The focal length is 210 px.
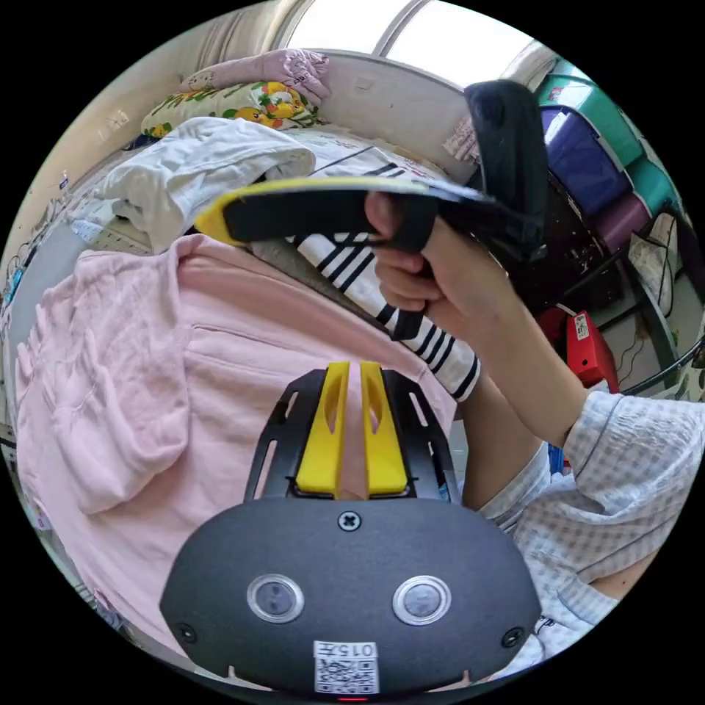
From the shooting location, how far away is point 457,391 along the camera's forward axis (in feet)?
0.836

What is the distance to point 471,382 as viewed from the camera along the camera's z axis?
0.264 meters

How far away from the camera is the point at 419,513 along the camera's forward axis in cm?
4.4

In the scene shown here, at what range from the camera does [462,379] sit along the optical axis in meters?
0.257

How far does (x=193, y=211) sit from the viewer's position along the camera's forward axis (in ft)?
0.680

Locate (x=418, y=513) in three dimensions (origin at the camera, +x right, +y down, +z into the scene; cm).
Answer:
(1.7, 4.1, 4.4)

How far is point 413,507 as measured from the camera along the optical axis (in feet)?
0.151

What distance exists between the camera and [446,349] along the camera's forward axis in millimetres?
249

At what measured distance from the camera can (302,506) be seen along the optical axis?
0.047 meters

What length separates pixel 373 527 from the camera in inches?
1.66
